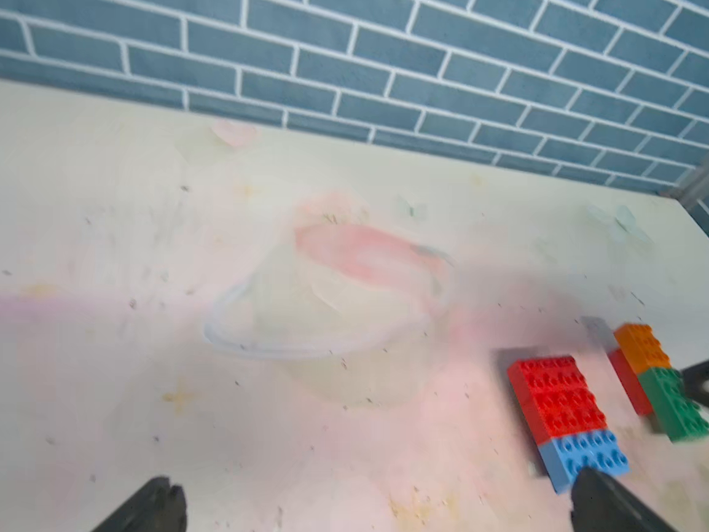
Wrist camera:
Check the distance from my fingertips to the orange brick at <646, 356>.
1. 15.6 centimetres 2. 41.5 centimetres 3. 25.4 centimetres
2.

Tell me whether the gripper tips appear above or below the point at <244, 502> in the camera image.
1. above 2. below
1.

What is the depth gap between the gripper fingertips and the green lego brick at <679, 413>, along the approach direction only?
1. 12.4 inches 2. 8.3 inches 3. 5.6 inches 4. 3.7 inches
2.

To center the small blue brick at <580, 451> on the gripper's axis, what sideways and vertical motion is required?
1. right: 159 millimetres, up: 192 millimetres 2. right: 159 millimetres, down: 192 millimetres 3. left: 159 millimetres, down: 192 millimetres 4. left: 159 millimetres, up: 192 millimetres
2.

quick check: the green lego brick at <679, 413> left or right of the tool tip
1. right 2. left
1.

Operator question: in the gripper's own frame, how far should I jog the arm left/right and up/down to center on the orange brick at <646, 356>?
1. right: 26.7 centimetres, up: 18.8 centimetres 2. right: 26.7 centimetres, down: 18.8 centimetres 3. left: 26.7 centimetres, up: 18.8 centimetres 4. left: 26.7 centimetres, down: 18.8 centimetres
2.

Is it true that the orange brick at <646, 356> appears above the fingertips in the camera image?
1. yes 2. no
1.

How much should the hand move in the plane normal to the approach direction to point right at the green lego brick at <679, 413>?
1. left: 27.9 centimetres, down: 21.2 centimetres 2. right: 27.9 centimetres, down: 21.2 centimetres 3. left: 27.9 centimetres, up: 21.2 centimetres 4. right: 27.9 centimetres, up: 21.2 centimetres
2.

